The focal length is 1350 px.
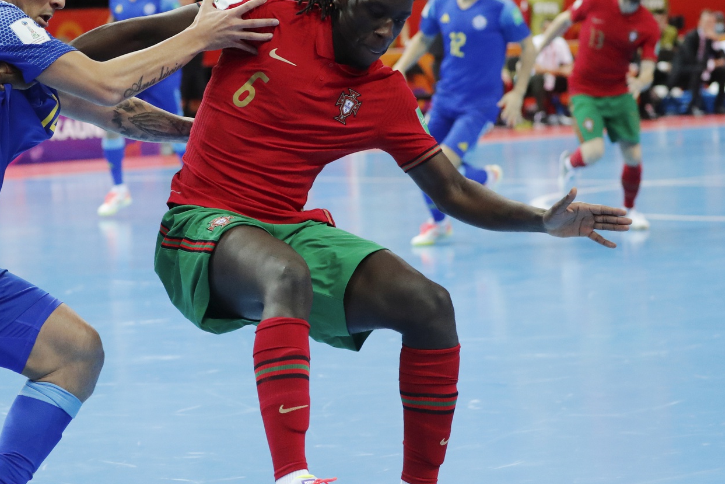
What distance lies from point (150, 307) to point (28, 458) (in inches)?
152

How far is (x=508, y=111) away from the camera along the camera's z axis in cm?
998

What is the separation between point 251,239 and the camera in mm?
3527

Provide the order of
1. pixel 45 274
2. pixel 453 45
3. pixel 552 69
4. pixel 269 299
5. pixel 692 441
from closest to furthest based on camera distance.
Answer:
pixel 269 299, pixel 692 441, pixel 45 274, pixel 453 45, pixel 552 69

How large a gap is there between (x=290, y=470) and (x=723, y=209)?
8336 millimetres

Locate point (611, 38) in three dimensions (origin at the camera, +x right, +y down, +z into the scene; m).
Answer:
(1.93, -1.58, 10.62)

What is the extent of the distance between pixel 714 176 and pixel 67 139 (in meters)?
7.88

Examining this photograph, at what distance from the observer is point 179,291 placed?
3735mm

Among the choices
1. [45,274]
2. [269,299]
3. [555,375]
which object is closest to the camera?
[269,299]

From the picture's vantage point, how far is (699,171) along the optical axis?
45.7 feet

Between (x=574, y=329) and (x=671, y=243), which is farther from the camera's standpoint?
(x=671, y=243)

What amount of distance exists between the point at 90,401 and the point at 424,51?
545 centimetres

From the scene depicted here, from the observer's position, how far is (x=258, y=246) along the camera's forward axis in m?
3.50

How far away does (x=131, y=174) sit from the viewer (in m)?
15.2

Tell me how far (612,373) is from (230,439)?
175 centimetres

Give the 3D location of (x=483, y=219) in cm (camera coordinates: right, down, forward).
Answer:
(34, -6, 387)

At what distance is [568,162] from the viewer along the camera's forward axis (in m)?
11.0

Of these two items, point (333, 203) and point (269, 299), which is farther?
point (333, 203)

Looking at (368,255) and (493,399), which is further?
(493,399)

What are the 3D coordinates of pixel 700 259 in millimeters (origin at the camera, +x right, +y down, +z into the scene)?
(2138, 110, 8702)

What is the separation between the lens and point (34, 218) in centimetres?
1141

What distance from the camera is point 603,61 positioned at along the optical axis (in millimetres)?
10654

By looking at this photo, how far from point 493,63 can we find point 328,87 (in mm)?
6532
